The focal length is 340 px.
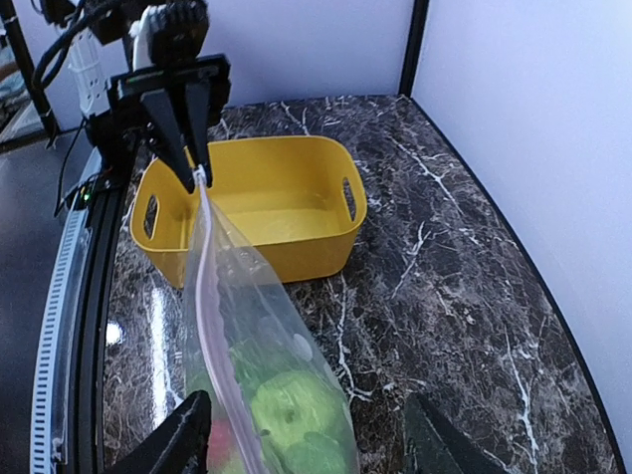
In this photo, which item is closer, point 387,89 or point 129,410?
point 129,410

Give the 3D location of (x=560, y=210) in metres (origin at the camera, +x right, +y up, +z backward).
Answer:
(0.414, 0.044, -0.474)

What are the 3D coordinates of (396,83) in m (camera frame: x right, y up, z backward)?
(0.235, 0.443, -0.899)

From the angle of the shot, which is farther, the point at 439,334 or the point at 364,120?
the point at 364,120

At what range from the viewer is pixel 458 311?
1.552 feet

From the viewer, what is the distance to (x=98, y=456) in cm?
30.7

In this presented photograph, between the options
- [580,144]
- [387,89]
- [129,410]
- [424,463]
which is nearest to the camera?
[424,463]

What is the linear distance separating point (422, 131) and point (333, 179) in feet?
1.150

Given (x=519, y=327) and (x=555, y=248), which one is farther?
(x=555, y=248)

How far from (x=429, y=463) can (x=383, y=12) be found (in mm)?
933

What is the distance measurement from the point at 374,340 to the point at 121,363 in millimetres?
349

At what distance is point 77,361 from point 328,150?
0.501m

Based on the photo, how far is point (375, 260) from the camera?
52.5 cm

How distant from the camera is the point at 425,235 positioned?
561 mm

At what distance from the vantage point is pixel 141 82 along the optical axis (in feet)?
0.695

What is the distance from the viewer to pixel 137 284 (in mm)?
474

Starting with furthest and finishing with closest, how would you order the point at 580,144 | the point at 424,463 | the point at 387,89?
the point at 387,89 > the point at 580,144 > the point at 424,463

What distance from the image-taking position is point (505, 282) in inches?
19.96

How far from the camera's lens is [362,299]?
0.482 m

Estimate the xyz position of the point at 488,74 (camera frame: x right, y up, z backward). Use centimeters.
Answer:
(35.4, 33.1, -58.3)

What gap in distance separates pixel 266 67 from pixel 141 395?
2.477ft

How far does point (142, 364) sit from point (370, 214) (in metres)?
0.433

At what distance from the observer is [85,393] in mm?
356
